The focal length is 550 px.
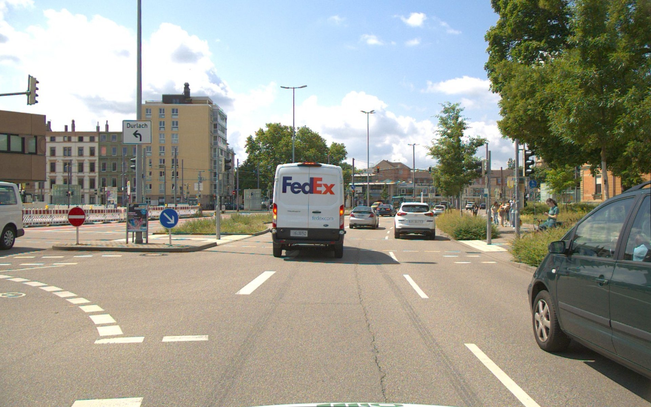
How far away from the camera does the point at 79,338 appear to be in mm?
6095

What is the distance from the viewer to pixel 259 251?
56.6 feet

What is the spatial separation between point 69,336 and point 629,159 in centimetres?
2415

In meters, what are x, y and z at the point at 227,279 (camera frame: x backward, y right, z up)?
(-10.85, -2.05, -1.50)

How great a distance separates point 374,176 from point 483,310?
66001mm

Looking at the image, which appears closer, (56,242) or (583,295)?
(583,295)

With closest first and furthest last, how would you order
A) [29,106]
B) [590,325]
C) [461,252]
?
[590,325] → [461,252] → [29,106]

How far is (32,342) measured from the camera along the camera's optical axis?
5886 millimetres

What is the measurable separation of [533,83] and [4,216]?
2188 cm

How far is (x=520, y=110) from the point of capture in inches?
1039

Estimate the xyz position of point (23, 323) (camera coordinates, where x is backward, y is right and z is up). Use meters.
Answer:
(-6.79, -3.82, -1.45)

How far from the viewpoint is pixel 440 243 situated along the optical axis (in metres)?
22.4

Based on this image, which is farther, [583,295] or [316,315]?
[316,315]

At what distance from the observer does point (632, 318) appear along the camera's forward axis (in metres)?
4.29

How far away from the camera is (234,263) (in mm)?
13824

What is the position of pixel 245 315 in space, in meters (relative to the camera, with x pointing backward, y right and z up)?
(-7.47, -1.16, -1.51)

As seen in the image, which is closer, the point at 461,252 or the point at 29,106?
the point at 461,252

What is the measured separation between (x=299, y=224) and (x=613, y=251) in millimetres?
9895

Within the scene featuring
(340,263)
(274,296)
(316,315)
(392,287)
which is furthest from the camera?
(340,263)

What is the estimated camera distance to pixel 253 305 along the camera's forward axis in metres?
8.32

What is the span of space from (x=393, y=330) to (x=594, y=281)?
256 centimetres

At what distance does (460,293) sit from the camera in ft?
31.5

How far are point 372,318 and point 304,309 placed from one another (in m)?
1.10
